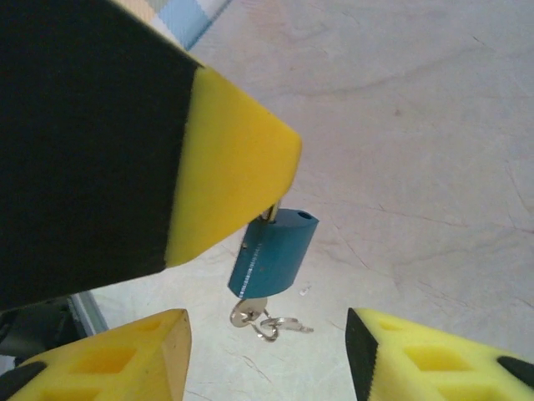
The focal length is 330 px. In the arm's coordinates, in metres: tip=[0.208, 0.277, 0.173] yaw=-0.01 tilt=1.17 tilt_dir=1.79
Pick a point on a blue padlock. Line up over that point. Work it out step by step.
Blue padlock: at (275, 246)
Where the gripper would land: (268, 325)
Gap right in the image ≈ 0.009 m
Gap up in the image ≈ 0.017 m
Image right, in the arm's axes = (cos(yaw), sin(yaw)) = (cos(-0.01), sin(-0.01)) = (1.000, -0.010)
Image up, in the arm's axes = (-sin(yaw), cos(yaw)) = (0.010, 1.000)
Move = gap right × image right + gap up × image up = 0.009 × (1.000, -0.010) + 0.017 × (0.010, 1.000) = (0.009, 0.017) m
New position = tip + move = (0.208, 0.277) + (0.009, 0.017) = (0.217, 0.294) m
Distance to move = √(0.009² + 0.017²) = 0.019 m
Lined up before the move (within 0.02 m)? 0.019 < 0.02, so yes
